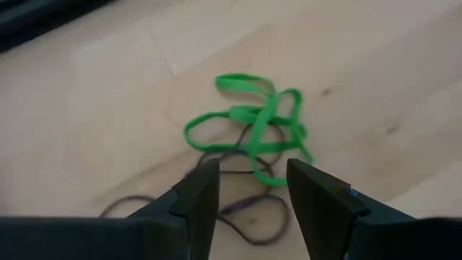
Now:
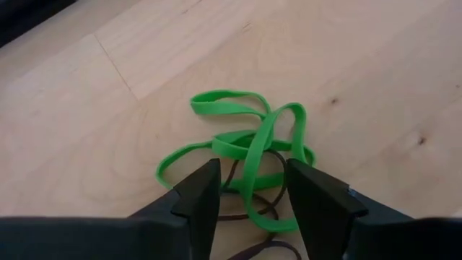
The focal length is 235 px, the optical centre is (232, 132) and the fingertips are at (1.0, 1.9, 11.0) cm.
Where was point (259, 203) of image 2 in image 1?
[260, 163]
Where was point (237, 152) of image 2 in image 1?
[252, 119]
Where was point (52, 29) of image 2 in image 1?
[111, 13]
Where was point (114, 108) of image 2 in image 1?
[154, 79]
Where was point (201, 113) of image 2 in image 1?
[221, 88]
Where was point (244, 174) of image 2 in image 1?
[251, 140]
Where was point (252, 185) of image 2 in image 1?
[257, 149]
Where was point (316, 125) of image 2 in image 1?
[310, 108]
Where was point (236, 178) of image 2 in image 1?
[245, 141]
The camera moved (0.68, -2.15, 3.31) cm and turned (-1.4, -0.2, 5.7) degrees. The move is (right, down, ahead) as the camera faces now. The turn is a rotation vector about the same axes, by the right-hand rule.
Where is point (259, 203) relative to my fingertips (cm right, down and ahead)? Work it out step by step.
Same point in image 1: (260, 163)
Lens distortion: small
Without the rotation = (260, 163) rotated by (1.4, 0.2, -5.7) degrees = (263, 154)
Shift in y = 154 - 203 = -49 px
Pixels from centre = 154 - 132 = 22 px
Depth = (focal length · move down - pixels from centre · move ahead) / shift = (235 · (-2.15) - 22 · 3.31) / (-49) = (-505.25 - 72.82) / (-49) = -578.07 / (-49) = 11.8 cm
Right of the camera = (x - centre x) · depth / focal length = (259 - 232) · 11.8 / 235 = 1.4 cm
Down from the camera = (y - centre y) · depth / focal length = (203 - 132) · 11.8 / 235 = 3.6 cm
From the fingertips = (right, down, depth) - fingertips = (1.4, 3.6, 11.8) - (1.0, 1.9, 11.0) = (0.4, 1.7, 0.8) cm
Would closing now pinch that exact spot? no
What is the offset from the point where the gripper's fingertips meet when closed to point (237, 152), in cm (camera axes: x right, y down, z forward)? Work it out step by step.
Same point in image 1: (252, 119)
Lens distortion: small
Without the rotation = (252, 119) rotated by (1.4, 0.2, -5.7) degrees = (251, 111)
Shift in y = 111 - 152 = -41 px
Pixels from centre = 111 - 132 = -21 px
Depth = (focal length · move down - pixels from centre · move ahead) / shift = (235 · (-2.15) - (-21) · 3.31) / (-41) = (-505.25 - (-69.51)) / (-41) = -435.74 / (-41) = 10.6 cm
Right of the camera = (x - centre x) · depth / focal length = (237 - 232) · 10.6 / 235 = 0.2 cm
Down from the camera = (y - centre y) · depth / focal length = (152 - 132) · 10.6 / 235 = 0.9 cm
From the fingertips = (right, down, depth) - fingertips = (0.2, 0.9, 10.6) - (1.0, 1.9, 11.0) = (-0.8, -1.0, -0.4) cm
Would closing now pinch that exact spot? maybe
